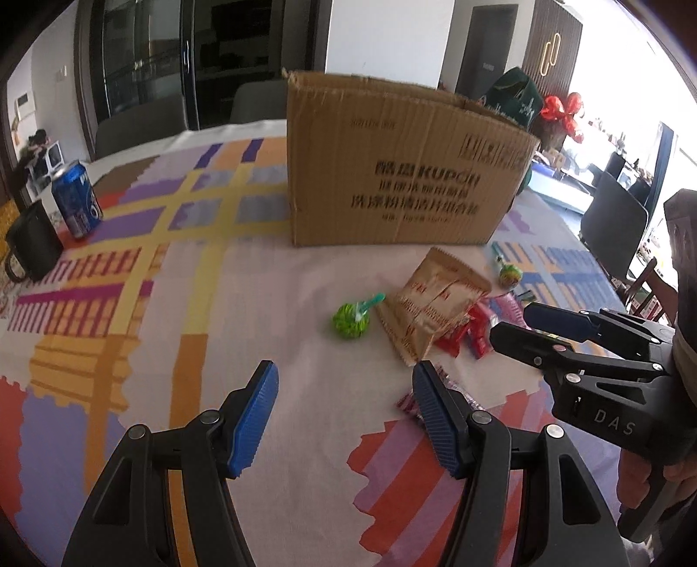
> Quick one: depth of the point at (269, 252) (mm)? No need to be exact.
242 millimeters
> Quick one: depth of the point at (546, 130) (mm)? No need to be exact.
1642 millimeters
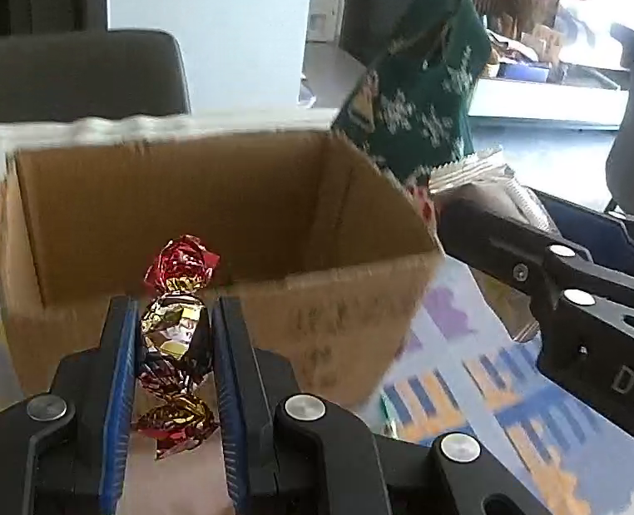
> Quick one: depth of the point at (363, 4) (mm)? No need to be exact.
3297 millimeters
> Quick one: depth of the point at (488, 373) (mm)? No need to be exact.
413 millimeters
